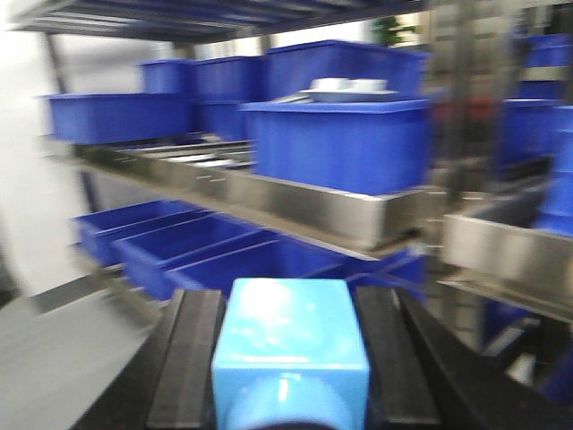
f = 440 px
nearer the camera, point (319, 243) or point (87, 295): Point (319, 243).
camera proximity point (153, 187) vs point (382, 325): Point (382, 325).
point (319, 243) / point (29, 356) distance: 174.0 centimetres.
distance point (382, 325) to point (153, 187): 117.9 centimetres.
